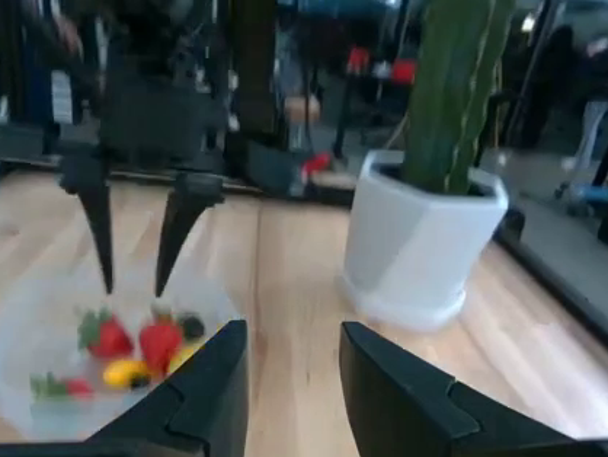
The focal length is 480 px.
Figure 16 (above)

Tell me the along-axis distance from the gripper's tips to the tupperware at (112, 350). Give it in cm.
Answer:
21.5 centimetres.
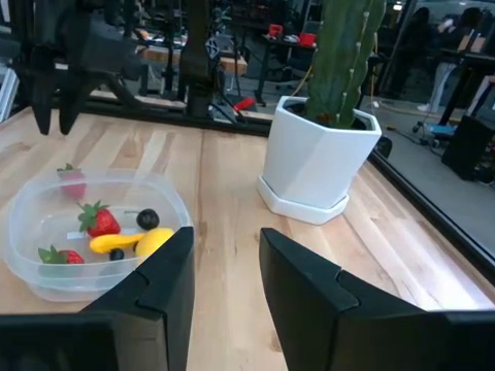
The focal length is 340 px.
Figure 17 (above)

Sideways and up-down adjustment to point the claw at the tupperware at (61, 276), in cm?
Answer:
Left 12.0 centimetres and down 10.1 centimetres.
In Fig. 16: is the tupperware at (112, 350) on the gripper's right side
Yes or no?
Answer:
No.
